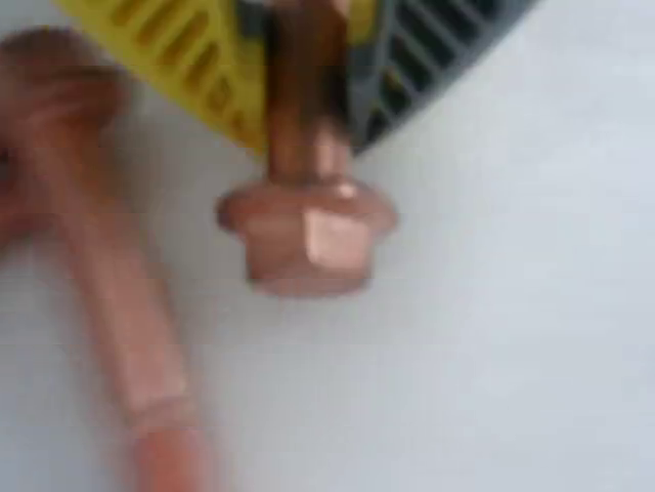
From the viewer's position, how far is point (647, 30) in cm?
13.7

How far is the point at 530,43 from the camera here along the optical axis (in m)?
0.141

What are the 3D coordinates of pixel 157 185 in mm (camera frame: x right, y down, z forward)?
(-57, -20, 156)

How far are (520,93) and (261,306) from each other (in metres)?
0.105

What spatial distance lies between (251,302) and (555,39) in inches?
4.91

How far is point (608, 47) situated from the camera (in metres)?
0.139

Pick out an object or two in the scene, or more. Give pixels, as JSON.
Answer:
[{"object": "held bolt", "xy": [305, 204]}, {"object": "loose bolt", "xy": [113, 287]}]

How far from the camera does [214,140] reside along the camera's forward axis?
153 mm

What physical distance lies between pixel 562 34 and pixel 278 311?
122mm

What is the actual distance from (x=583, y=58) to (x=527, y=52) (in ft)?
0.054

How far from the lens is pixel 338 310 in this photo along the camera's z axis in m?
0.149

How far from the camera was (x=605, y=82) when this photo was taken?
0.139 meters

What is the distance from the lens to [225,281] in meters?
0.153

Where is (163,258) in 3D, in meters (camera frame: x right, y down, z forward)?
(-0.055, 0.004, 0.155)

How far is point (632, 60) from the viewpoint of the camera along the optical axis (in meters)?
0.138
